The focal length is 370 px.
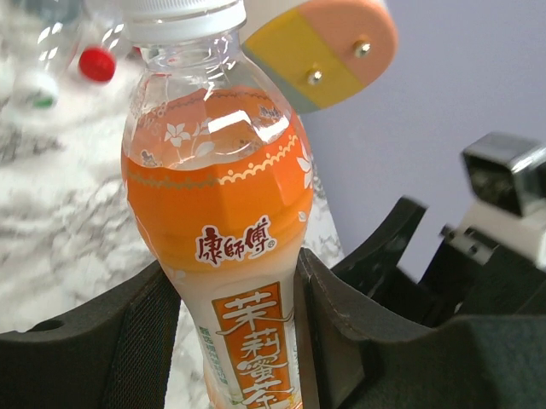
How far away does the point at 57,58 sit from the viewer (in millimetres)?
345

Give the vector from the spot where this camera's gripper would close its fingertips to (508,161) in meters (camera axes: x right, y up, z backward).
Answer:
(0.144, 0.044, -0.060)

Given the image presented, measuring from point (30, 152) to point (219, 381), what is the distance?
269 mm

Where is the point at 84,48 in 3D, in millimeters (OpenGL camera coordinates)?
(-176, 146, -337)

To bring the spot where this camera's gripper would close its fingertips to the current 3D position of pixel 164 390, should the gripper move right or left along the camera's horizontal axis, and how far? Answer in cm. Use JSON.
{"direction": "left", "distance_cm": 1.8}

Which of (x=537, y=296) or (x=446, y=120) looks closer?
(x=537, y=296)

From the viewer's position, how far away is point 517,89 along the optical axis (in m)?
0.659

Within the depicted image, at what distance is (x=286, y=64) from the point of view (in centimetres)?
52.0

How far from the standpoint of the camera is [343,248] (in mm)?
838

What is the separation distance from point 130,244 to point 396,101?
0.607 m

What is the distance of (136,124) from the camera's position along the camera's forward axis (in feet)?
0.306

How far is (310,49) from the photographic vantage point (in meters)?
0.502

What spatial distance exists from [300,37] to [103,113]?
26.4cm

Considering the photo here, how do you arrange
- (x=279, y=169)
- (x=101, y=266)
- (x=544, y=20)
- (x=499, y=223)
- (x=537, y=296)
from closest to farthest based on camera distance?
(x=279, y=169), (x=537, y=296), (x=499, y=223), (x=101, y=266), (x=544, y=20)

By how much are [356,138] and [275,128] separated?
0.743 meters

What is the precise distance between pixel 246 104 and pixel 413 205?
210 millimetres

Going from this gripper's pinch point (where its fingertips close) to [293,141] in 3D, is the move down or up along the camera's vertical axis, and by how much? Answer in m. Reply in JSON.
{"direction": "up", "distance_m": 0.037}

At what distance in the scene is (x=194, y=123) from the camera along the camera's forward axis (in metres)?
0.089

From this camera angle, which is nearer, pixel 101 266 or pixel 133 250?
pixel 101 266

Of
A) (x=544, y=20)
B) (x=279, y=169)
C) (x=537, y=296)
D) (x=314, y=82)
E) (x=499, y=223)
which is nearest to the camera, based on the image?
(x=279, y=169)

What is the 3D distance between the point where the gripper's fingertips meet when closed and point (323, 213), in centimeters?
63.7

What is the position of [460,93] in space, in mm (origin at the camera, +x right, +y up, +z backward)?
(346, 206, -701)

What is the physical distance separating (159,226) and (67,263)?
260mm

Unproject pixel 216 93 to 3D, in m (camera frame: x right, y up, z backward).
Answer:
(-0.014, 0.027, -0.091)

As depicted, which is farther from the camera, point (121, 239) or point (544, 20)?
point (544, 20)

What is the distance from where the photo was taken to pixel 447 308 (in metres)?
0.246

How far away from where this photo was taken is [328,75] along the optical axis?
1.833ft
